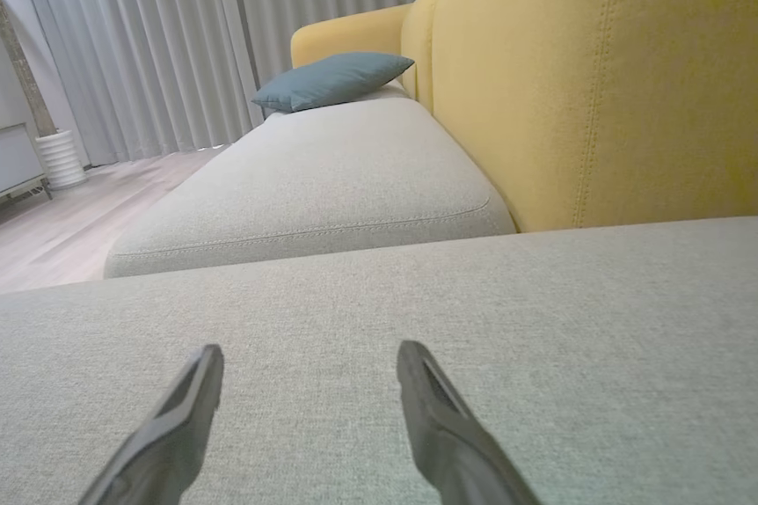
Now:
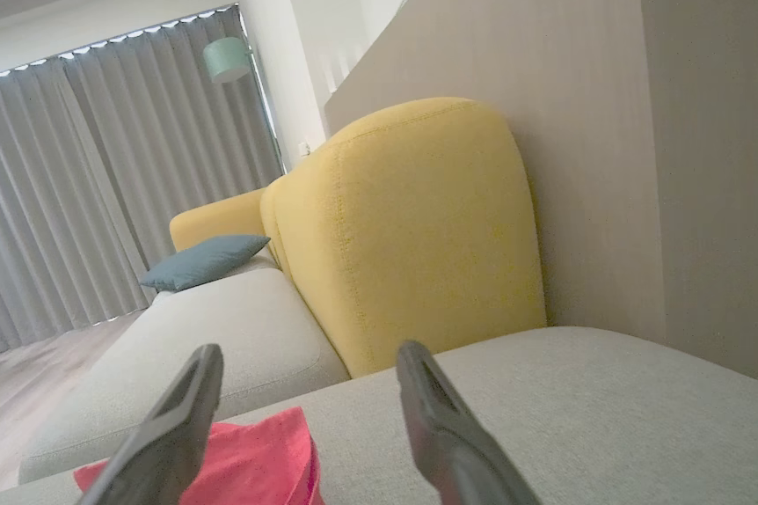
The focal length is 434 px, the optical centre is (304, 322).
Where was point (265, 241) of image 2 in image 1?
[407, 63]
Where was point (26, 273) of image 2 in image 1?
[137, 81]
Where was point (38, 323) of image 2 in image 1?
[145, 139]
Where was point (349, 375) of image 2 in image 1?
[519, 229]
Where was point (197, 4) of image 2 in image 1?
out of view
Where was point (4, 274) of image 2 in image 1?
[116, 80]
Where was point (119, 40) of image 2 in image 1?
out of view
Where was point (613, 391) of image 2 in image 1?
out of view
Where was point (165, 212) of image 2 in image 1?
[288, 25]
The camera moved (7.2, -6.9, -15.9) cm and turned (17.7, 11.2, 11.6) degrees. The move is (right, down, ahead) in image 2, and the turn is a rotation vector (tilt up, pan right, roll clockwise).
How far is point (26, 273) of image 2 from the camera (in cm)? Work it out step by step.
Match in image 1: (137, 81)
Lens distortion: small
Without the rotation = (137, 81) rotated by (-17.7, -11.2, -11.6) degrees = (21, 264)
Disparity in y = 264 - 273 = -9 px, too small to triangulate
Depth ~ 368.9 cm
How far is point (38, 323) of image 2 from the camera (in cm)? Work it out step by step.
Match in image 1: (145, 139)
Lens distortion: small
Without the rotation = (145, 139) rotated by (-17.7, -11.2, -11.6) degrees = (33, 316)
Disparity in y = 316 - 323 = -7 px, too small to triangulate
Depth ~ 379.6 cm
